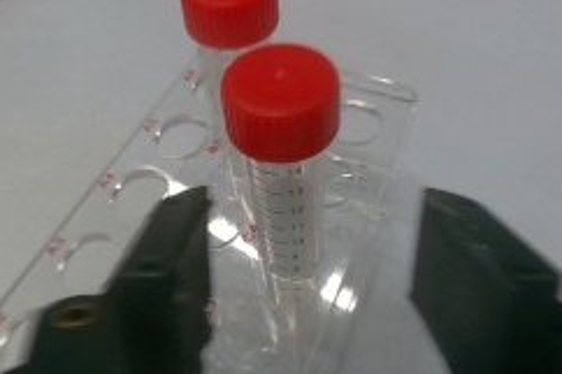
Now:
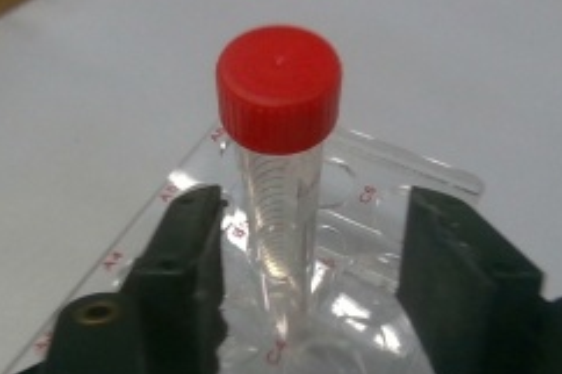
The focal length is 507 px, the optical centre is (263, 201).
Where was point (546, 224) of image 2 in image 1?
[486, 151]
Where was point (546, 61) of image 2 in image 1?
[484, 12]
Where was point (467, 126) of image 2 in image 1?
[414, 74]
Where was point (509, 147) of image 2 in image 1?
[452, 89]
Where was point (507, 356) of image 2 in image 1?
on the gripper
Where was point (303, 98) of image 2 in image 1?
moved
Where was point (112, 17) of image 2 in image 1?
[83, 3]
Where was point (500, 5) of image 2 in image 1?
out of view
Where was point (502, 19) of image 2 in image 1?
out of view
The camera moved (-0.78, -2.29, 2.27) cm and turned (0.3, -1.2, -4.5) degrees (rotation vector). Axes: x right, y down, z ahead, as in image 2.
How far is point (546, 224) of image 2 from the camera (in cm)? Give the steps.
In image 1: (486, 151)
Lens distortion: small
With the camera's turn undone = (486, 151) rotated by (-0.3, 1.2, 4.5) degrees = (502, 171)
Shift in y = 171 − 224 = -53 px
Pixels from centre = 171 − 201 = -30 px
Depth = (focal length × move down − pixels from centre × move ahead) / shift = (507 × (-2.29) − (-30) × 2.27) / (-53) = (-1161.03 − (-68.1)) / (-53) = -1092.93 / (-53) = 20.6 cm
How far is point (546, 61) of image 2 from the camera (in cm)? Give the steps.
In image 1: (484, 12)
Lens distortion: small
With the camera's turn undone = (484, 12) rotated by (-0.3, 1.2, 4.5) degrees = (511, 32)
Shift in x = 511 − 546 = -35 px
Pixels from centre = 511 − 263 = 248 px
Depth = (focal length × move right − pixels from centre × move ahead) / shift = (507 × (-0.78) − 248 × 2.27) / (-35) = (-395.46 − 562.96) / (-35) = -958.42 / (-35) = 27.4 cm
